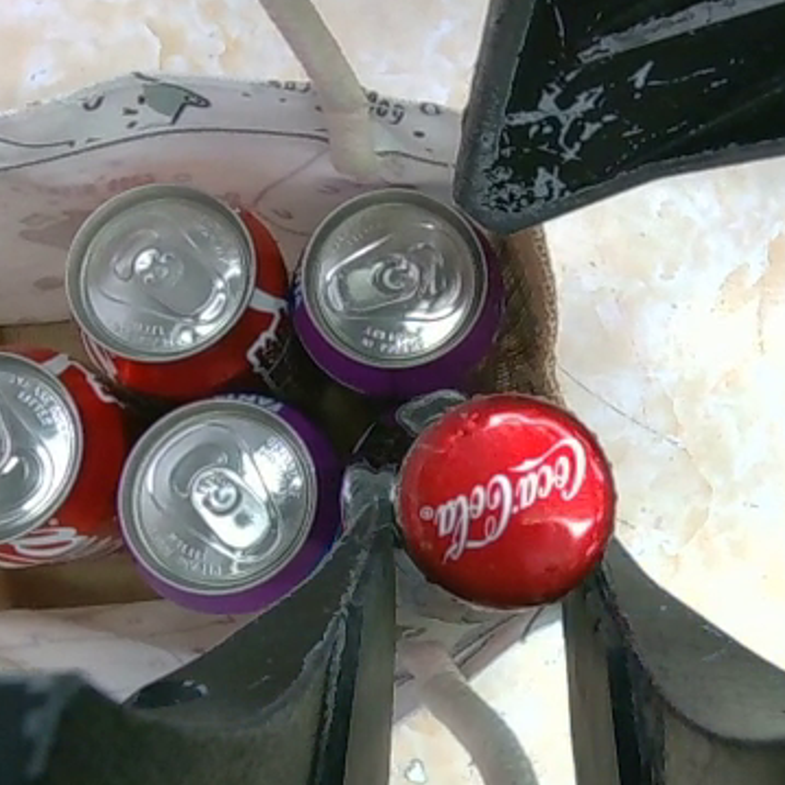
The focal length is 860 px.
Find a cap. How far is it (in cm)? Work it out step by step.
Position in the image: (508, 497)
Opposite edges: (399, 501), (615, 501)
Apparent span = 615 − 399 = 216 px
Actual span ≈ 2.7 cm
Distance from the camera = focal length × actual span / apparent span = 860 × 2.7 / 216 = 10.8 cm
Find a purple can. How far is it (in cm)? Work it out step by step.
Position in the image: (232, 486)
Opposite edges: (119, 504), (340, 504)
Apparent span = 340 − 119 = 221 px
Actual span ≈ 6.0 cm
Distance from the camera = focal length × actual span / apparent span = 860 × 6.0 / 221 = 23.3 cm
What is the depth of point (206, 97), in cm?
22.0
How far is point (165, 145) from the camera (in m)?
0.236
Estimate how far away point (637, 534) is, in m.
0.358
